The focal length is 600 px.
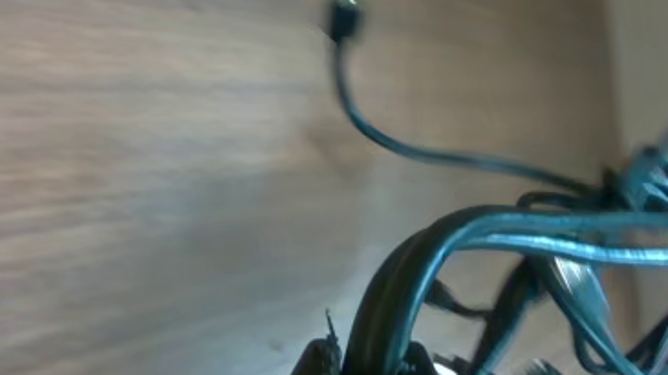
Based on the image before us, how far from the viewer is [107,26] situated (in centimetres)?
31.9

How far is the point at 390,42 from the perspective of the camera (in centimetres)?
47.8

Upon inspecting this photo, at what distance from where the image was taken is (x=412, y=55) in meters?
0.497

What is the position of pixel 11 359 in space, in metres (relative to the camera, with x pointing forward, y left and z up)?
(0.283, 0.147, -0.079)

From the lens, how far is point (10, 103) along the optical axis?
286 millimetres

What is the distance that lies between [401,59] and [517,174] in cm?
18.8

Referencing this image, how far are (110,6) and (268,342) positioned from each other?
0.720 feet

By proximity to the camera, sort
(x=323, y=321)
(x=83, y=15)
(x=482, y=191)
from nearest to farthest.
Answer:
(x=83, y=15) → (x=323, y=321) → (x=482, y=191)

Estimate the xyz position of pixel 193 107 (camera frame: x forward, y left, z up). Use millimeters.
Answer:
(352, 82, 48)

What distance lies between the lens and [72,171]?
305 millimetres

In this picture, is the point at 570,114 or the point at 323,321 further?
the point at 570,114

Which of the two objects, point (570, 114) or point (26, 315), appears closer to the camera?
point (26, 315)

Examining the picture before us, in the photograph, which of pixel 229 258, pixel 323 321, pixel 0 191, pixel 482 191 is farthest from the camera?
pixel 482 191

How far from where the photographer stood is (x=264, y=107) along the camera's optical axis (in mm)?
388

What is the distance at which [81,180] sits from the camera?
30.7cm

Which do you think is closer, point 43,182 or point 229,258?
point 43,182

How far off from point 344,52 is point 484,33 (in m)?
0.206

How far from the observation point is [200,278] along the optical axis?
352mm

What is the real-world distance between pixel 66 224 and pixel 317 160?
172mm

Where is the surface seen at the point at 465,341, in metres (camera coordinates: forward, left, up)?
(0.512, -0.114, -0.132)

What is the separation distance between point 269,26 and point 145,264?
0.567ft

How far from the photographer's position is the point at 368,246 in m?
0.449
